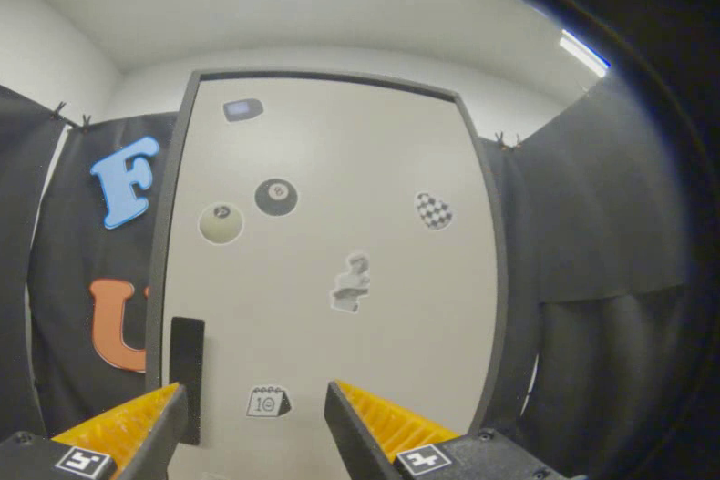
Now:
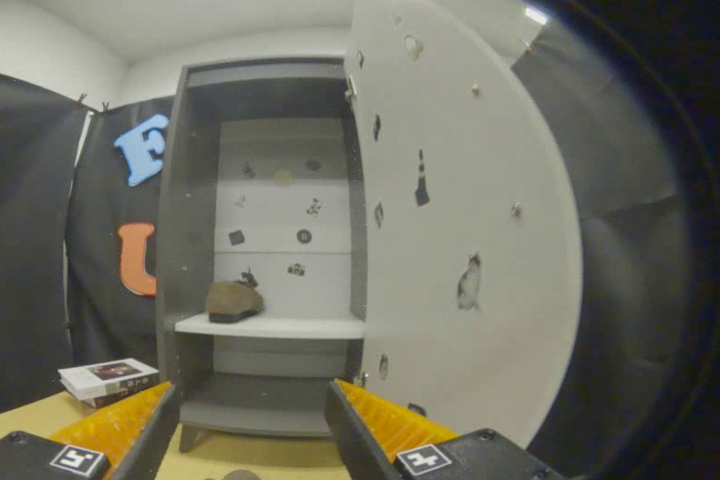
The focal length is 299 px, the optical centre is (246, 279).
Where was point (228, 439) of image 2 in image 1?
out of view
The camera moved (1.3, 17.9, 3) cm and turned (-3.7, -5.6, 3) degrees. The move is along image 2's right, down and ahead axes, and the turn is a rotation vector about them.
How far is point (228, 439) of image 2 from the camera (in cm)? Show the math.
In image 1: out of view, so can't triangulate
Estimated depth ≈ 59.9 cm
